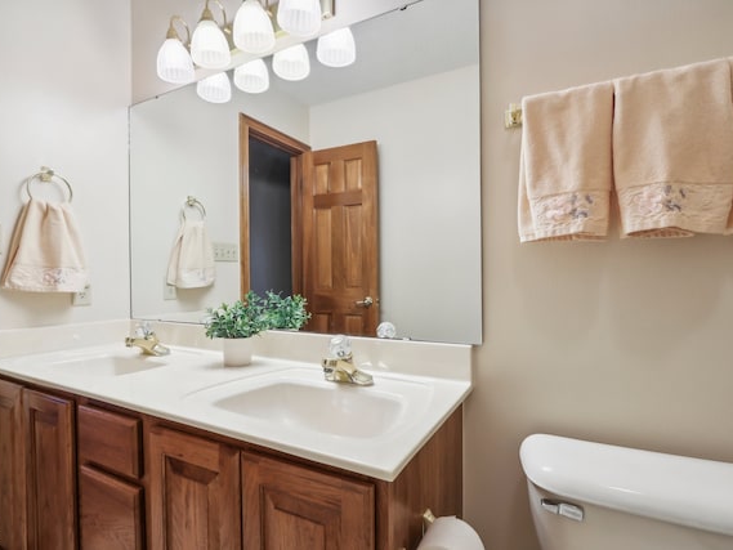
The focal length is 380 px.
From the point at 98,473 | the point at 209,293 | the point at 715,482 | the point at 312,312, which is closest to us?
the point at 715,482

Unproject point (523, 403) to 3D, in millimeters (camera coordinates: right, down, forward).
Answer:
(394, 325, 964)

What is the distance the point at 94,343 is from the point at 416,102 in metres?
1.57

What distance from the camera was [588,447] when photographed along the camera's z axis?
815 millimetres

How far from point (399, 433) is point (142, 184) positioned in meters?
1.63

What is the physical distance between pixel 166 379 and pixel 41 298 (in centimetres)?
77

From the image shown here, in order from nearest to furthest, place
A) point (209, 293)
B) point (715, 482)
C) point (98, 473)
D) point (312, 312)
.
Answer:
point (715, 482)
point (98, 473)
point (312, 312)
point (209, 293)

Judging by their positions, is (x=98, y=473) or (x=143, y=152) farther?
(x=143, y=152)

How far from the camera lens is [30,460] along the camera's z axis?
3.59 feet

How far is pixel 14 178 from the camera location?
1285 mm

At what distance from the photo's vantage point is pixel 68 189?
1.45 metres

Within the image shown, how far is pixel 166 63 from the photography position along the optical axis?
1.44 metres

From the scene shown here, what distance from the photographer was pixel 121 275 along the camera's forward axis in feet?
5.42

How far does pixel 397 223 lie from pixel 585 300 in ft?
1.74

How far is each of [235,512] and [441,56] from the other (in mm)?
1212

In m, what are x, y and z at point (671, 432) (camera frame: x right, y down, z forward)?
(0.66, 0.34, 0.84)

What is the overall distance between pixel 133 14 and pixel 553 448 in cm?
230

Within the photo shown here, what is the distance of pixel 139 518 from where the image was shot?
84cm

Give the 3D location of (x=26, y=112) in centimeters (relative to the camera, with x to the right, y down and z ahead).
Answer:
(-124, -59, 132)

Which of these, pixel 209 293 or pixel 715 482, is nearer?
pixel 715 482

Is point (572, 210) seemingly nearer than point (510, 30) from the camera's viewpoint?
Yes

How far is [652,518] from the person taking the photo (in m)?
0.67

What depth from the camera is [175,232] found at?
5.37 ft
